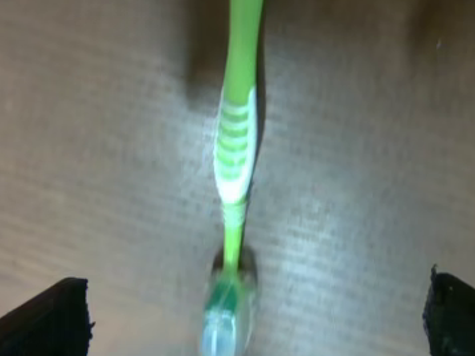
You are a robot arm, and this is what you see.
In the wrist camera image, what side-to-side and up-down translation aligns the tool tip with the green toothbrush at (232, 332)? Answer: 0.2 inches to the left, 2.4 inches down
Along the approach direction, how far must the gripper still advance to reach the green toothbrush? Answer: Around 1.7 inches
